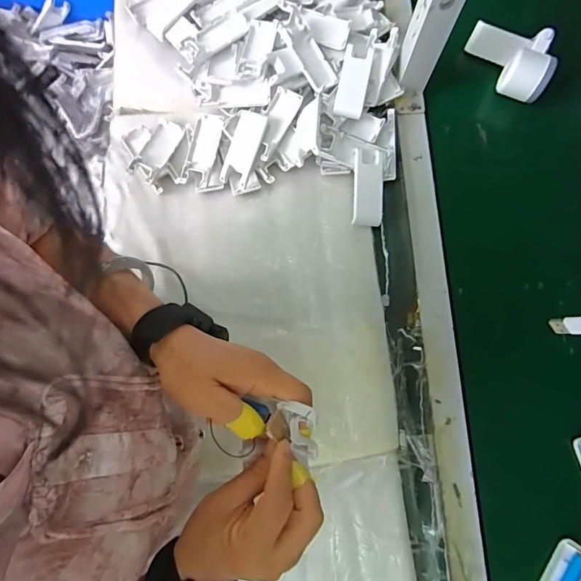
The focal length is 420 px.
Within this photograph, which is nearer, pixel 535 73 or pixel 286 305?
pixel 286 305

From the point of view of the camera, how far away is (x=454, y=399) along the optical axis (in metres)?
0.529

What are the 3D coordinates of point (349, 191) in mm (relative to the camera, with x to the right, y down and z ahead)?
(79, -133, 578)

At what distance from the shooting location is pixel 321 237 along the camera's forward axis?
1.857 feet

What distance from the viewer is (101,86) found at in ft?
2.436

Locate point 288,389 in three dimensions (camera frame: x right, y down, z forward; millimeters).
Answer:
(-2, 73, 302)

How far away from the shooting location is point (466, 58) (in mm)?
663

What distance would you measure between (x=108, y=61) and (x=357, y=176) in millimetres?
540

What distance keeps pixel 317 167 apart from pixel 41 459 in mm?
485

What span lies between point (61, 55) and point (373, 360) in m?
0.774

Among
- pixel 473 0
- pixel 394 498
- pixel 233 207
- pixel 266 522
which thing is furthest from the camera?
pixel 473 0

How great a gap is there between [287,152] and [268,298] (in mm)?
206

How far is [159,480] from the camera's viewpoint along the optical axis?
0.988 ft

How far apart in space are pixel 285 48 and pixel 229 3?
12.8 centimetres

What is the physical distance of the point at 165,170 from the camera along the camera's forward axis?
574 mm

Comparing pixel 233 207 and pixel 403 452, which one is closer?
pixel 403 452

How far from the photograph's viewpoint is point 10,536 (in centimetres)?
19.9

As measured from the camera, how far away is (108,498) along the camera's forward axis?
0.258m

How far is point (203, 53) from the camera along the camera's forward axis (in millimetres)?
587

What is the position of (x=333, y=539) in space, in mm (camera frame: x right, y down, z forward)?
(50, 294, 482)

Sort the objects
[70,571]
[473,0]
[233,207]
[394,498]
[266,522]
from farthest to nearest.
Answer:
[473,0] > [233,207] > [394,498] > [266,522] > [70,571]

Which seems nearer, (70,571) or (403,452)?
(70,571)

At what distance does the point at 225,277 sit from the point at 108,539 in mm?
350
